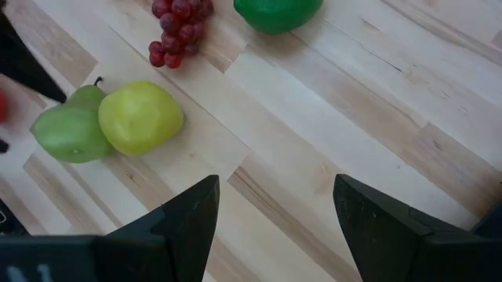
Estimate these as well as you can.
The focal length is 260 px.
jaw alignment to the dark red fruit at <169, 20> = left: 3.7 inches, up: 3.2 inches
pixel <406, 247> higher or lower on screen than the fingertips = lower
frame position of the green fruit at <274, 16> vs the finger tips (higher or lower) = higher
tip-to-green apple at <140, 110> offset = left: 4.6 inches, up: 0.1 inches, forward: 5.3 inches
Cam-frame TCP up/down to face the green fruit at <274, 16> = up
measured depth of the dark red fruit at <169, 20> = 9.8 inches
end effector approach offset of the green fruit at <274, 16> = 6.3 inches
